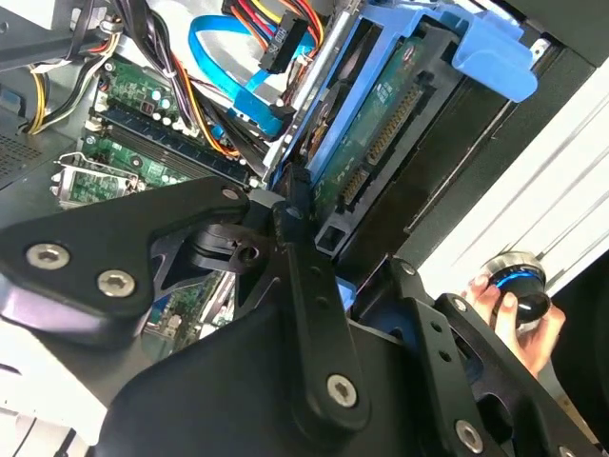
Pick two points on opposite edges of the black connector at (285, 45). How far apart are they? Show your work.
Actual size ≈ 1.1 cm
Endpoints: (272, 38), (295, 50)
Size in pixels = √((295 − 272)² + (50 − 38)²) = 26 px
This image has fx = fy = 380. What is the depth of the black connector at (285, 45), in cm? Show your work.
Distance = focal length × actual size ÷ size in pixels = 380 × 1.1 ÷ 26 = 16.1 cm
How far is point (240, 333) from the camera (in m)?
0.073
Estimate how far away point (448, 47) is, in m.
0.097
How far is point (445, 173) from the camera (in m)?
0.115
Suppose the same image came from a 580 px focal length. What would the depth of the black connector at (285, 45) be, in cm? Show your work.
Distance = focal length × actual size ÷ size in pixels = 580 × 1.1 ÷ 26 = 24.5 cm
